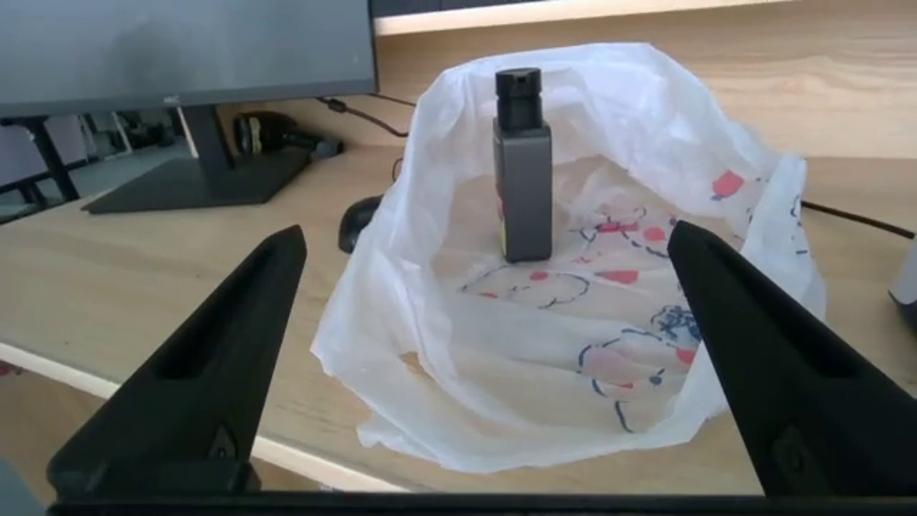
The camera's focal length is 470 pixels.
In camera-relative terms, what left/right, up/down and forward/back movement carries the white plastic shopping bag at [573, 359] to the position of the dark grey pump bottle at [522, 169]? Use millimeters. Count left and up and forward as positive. 18, 118, 76
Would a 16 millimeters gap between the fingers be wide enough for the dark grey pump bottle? no
